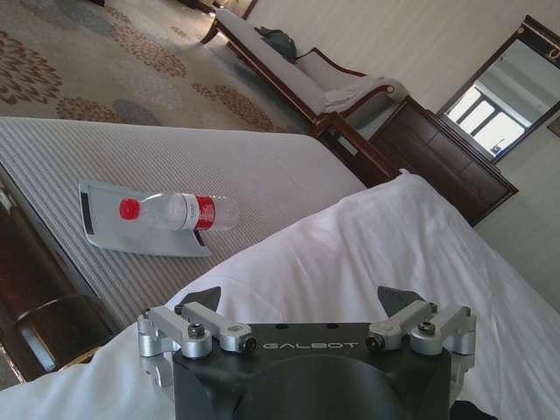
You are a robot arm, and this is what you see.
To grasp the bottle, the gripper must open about six centimetres.
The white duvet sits seventy-five centimetres from the camera.
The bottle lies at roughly fifty-five centimetres from the camera.
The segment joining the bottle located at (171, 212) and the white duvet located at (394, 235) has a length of forty-seven centimetres.
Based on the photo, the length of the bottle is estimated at twenty-one centimetres.
